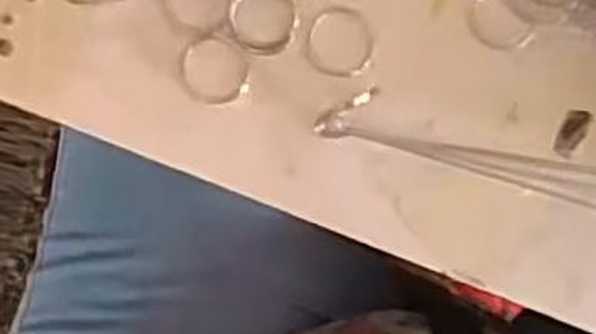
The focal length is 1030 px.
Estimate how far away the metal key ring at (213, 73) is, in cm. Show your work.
Edges: (213, 31), (213, 105)
Actual size ≈ 2.7 cm
Size in the image = 105 - 31 = 74 px
Distance = focal length · actual size / size in the image = 1030 · 2.7 / 74 = 37.6 cm
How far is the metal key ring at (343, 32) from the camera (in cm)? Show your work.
Edges: (339, 5), (339, 77)
Actual size ≈ 2.6 cm
Size in the image = 77 - 5 = 72 px
Distance = focal length · actual size / size in the image = 1030 · 2.6 / 72 = 37.2 cm
